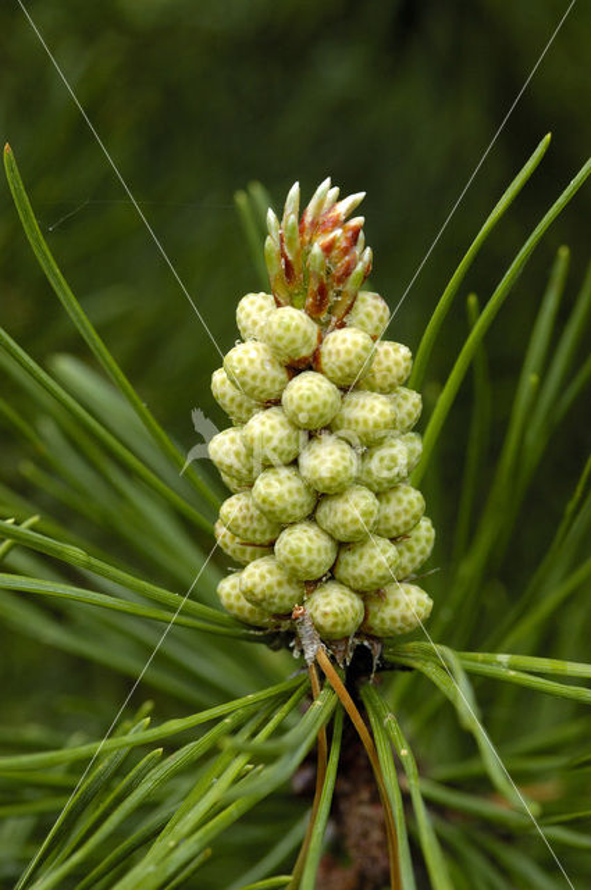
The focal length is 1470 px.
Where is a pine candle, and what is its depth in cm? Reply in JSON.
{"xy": [321, 438], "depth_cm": 14.0}
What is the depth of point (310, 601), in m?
0.14
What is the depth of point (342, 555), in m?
0.14
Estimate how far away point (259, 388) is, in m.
0.14
